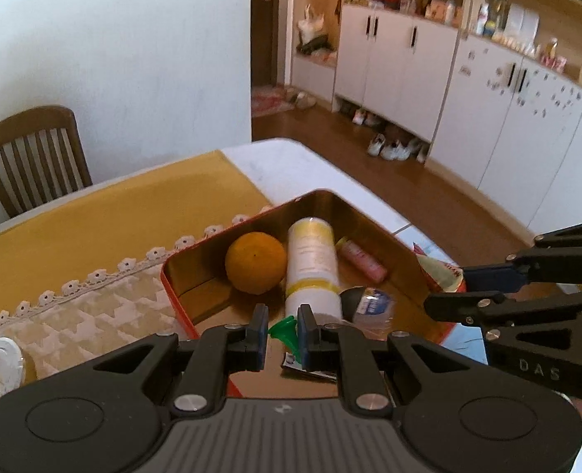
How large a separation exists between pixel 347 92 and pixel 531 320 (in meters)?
2.472

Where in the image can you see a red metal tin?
(178, 293)

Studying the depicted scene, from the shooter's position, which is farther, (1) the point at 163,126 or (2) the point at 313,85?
(2) the point at 313,85

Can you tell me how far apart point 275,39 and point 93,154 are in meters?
2.321

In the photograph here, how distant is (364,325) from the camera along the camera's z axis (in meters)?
0.244

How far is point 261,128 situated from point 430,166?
124.6 centimetres

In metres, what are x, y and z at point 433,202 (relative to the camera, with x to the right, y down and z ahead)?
(0.828, -0.199, 1.663)

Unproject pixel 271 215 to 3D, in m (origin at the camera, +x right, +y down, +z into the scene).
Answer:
(-0.018, -0.019, 0.283)

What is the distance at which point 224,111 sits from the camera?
115.3 cm

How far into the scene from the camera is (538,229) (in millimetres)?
1356

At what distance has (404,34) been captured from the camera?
1.580m

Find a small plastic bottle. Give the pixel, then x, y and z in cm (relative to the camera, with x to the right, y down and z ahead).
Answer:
(370, 303), at (6.6, 5.6, 24.9)

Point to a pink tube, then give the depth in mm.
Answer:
[364, 260], 294 mm

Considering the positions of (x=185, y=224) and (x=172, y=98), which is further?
(x=172, y=98)

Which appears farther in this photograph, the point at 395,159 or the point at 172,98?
the point at 395,159

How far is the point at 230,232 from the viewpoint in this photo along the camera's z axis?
0.854 feet

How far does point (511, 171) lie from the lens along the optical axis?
1.402 meters

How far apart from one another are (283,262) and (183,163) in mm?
274

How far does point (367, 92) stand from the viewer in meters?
2.080

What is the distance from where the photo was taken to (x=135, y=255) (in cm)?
30.9

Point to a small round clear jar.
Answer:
(0, 369)
